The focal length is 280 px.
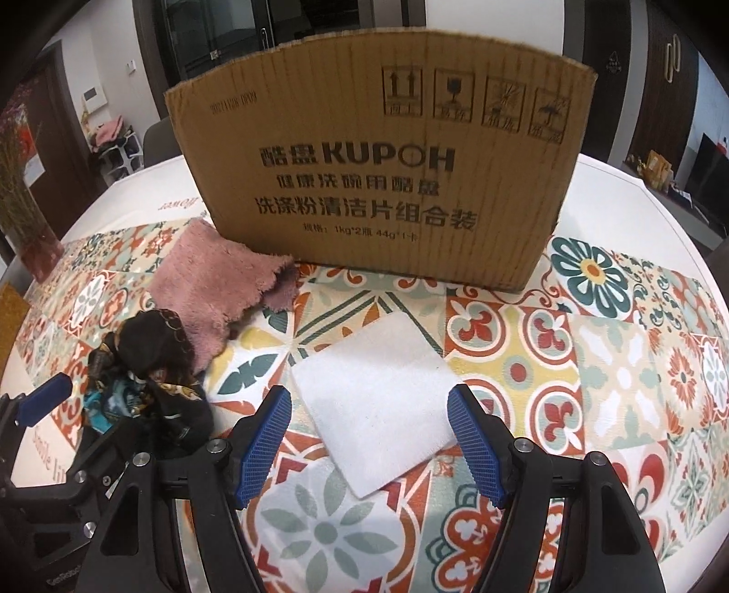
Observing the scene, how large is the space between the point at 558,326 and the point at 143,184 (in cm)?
75.4

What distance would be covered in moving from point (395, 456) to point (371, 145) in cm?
14.6

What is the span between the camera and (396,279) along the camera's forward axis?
0.19m

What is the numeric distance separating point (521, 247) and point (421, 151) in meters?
0.08

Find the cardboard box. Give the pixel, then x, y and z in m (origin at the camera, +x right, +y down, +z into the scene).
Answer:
(377,182), at (0.004, -0.067, 0.132)

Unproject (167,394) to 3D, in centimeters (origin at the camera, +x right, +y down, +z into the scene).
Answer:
(-11.0, 4.4, 12.0)

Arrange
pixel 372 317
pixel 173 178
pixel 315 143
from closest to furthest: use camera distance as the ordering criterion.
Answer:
pixel 315 143, pixel 372 317, pixel 173 178

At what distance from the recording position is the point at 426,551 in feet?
0.31

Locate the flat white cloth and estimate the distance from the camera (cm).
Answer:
[374,397], 13.9 cm

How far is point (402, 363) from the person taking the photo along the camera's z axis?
0.487 ft

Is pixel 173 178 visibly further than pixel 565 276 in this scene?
Yes

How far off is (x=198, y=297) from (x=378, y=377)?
128 millimetres

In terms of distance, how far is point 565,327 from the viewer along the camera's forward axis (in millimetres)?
157

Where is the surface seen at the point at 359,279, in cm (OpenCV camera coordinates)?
(-0.6, -2.4, 19.3)

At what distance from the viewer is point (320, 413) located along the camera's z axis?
13.5cm

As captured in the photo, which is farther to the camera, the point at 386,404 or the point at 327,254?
the point at 327,254

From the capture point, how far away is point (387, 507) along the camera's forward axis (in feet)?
0.36

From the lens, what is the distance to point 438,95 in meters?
0.09

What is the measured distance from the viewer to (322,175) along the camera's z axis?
13.4 cm
